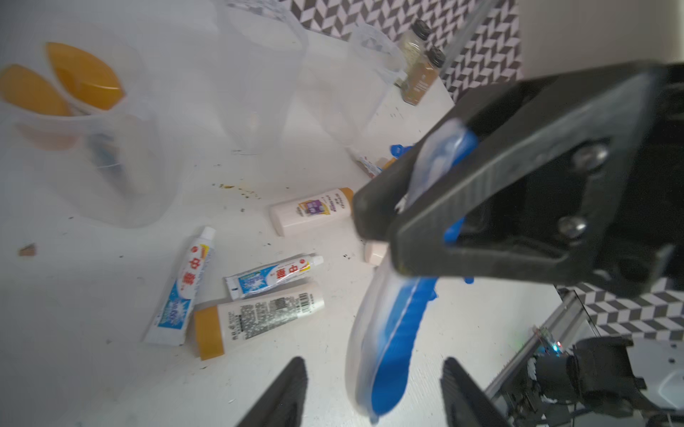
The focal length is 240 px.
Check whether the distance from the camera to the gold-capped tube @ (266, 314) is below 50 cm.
yes
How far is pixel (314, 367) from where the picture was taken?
26.4 cm
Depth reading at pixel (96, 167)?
17.3 cm
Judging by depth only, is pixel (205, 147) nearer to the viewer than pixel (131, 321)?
no
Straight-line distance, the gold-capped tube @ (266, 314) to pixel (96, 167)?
17.0 cm
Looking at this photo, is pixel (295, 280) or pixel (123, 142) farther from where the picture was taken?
pixel (295, 280)
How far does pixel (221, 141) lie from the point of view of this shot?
31.9 cm
